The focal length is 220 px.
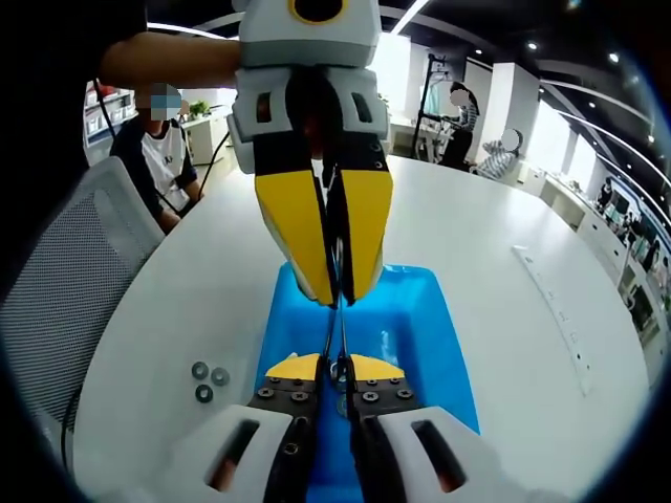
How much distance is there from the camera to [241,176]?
433 millimetres

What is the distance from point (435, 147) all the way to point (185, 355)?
2.402 m

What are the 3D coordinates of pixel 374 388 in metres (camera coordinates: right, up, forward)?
(0.015, -0.052, 0.076)

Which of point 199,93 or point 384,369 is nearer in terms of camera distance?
point 384,369

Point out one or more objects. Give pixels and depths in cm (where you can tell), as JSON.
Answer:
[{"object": "container", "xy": [419, 335], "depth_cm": 16.6}, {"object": "thin metal tweezers", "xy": [342, 329]}]

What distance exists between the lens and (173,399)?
110 mm

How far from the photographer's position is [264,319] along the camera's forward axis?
184mm

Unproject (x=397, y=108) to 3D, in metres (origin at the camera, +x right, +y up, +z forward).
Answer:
(1.041, 2.537, 3.083)

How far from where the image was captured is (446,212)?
1.235 ft

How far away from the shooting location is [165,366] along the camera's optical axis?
0.129 meters

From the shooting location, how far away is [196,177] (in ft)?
2.458

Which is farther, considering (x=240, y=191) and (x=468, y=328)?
(x=240, y=191)

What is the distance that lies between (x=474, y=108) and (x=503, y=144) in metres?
0.553

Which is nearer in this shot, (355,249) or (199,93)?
(355,249)

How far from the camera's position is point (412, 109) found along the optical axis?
3.059 metres

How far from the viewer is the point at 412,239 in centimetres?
29.7

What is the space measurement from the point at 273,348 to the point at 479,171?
2150 mm

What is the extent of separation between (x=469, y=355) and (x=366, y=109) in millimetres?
211
